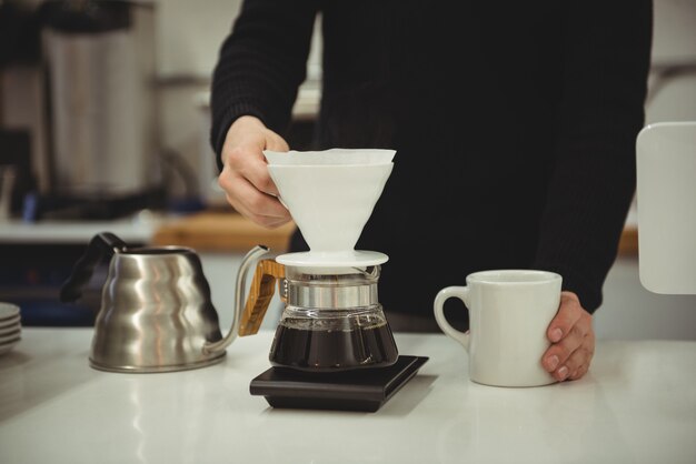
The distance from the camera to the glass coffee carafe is 1.25 metres.
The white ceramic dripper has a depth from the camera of 1.23 metres.
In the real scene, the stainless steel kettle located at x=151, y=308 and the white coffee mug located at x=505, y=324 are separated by 0.36 metres, point to point.
